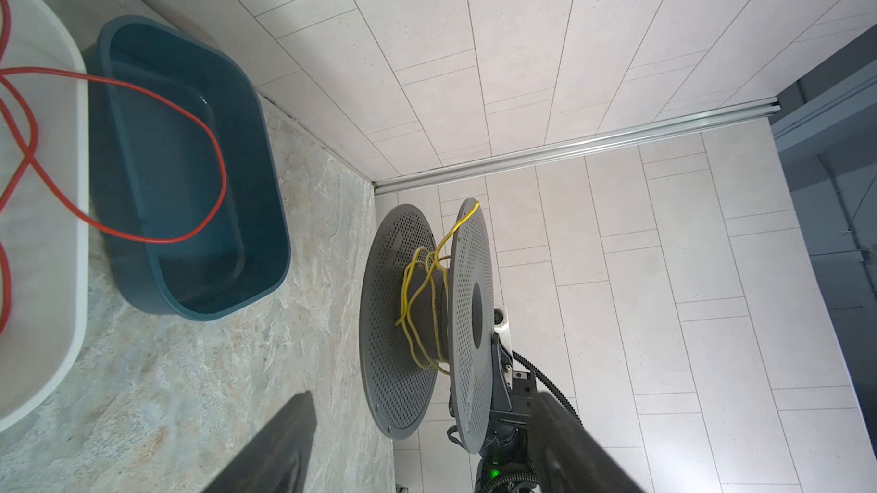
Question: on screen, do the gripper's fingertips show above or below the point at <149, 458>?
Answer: above

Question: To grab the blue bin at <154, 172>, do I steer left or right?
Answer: left

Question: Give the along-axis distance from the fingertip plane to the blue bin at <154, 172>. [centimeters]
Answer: 25

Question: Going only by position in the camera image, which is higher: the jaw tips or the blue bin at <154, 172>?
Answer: the blue bin at <154, 172>

